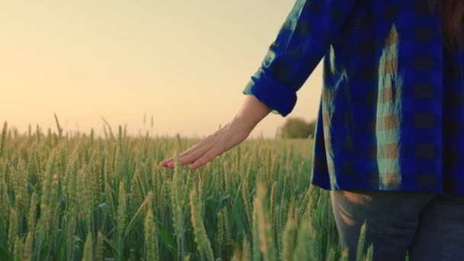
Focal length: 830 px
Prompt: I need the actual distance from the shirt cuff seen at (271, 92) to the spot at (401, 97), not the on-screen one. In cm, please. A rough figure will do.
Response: About 30 cm, straight-line.

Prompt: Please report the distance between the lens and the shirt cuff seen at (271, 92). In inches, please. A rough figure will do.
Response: The camera is 78 in from the shirt cuff seen at (271, 92).

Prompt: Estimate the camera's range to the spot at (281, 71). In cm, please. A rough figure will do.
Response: I'd say 200 cm.

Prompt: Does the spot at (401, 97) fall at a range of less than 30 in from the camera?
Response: No

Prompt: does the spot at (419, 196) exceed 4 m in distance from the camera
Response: No

